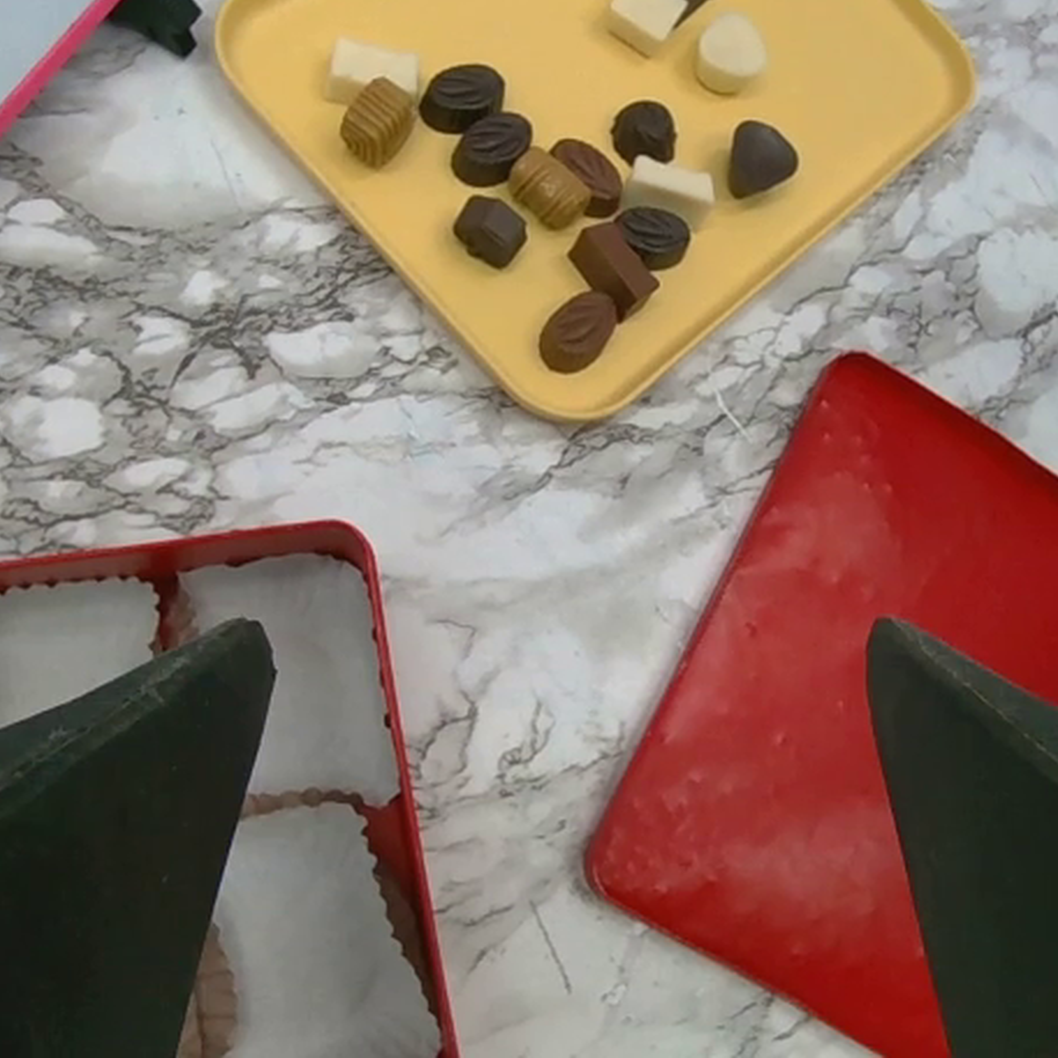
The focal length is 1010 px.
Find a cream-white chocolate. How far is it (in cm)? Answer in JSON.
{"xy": [667, 188], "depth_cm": 41.0}
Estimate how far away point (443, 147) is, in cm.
40.5
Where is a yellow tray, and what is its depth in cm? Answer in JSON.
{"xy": [867, 86], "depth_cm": 48.1}
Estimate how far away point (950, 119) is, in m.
0.482
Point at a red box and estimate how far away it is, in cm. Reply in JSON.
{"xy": [21, 572], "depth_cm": 28.9}
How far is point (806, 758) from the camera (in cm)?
38.5
